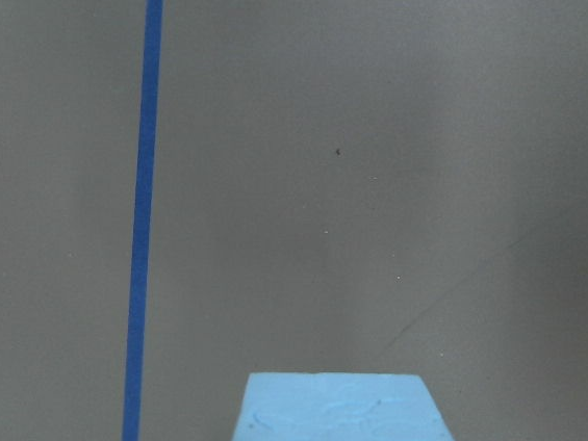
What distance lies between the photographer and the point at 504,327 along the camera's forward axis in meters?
0.268

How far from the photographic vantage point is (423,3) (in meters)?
0.269

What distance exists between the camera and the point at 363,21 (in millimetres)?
272

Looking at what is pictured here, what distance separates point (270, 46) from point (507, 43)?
0.133m

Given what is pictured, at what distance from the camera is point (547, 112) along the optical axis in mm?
264

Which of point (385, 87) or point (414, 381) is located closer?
point (414, 381)

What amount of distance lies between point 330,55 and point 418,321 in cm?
16.0

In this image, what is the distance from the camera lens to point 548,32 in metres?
0.263

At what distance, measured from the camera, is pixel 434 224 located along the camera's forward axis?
0.270m

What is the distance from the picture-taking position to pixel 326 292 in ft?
0.905

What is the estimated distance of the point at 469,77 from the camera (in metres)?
0.267

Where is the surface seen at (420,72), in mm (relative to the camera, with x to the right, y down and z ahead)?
(72, -84, 270)

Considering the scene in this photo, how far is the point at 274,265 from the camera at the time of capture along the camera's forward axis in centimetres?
27.8

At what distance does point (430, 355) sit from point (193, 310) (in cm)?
13.9

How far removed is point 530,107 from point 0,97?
31.1 cm

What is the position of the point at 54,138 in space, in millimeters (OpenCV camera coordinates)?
(-144, -49, 288)

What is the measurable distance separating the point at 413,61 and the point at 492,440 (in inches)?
8.55

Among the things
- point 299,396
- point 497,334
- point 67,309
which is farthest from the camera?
point 67,309

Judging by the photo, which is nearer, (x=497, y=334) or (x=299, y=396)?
(x=299, y=396)

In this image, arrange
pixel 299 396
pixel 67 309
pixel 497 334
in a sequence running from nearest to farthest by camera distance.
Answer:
1. pixel 299 396
2. pixel 497 334
3. pixel 67 309

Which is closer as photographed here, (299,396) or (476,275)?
(299,396)

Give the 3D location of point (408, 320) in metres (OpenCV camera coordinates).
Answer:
(0.065, 0.057, 0.272)

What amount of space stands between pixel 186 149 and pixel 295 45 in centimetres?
8.7
